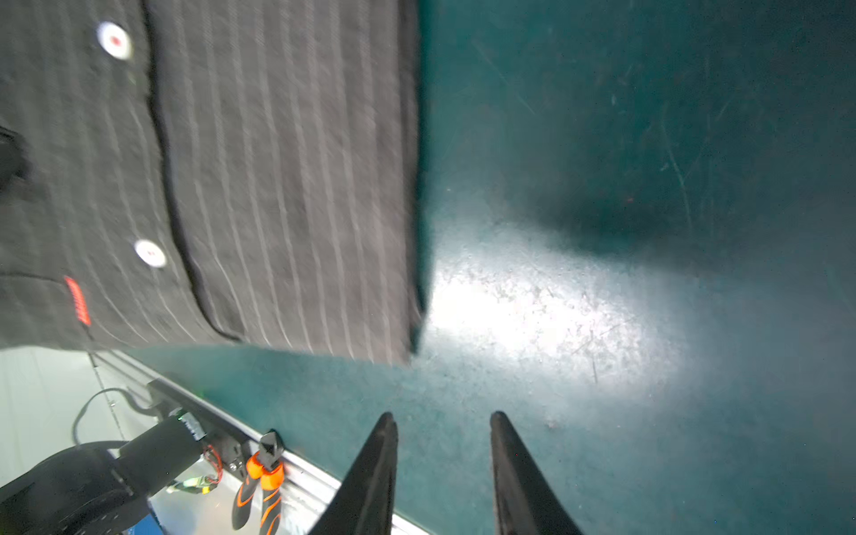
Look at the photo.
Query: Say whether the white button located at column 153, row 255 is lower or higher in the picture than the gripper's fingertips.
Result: higher
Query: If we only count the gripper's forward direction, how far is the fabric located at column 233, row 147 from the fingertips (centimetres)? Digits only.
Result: 10
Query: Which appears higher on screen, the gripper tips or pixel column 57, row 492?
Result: the gripper tips
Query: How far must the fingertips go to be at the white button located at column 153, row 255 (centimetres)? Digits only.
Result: 19
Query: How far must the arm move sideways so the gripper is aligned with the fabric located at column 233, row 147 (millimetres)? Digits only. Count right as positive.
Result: -97
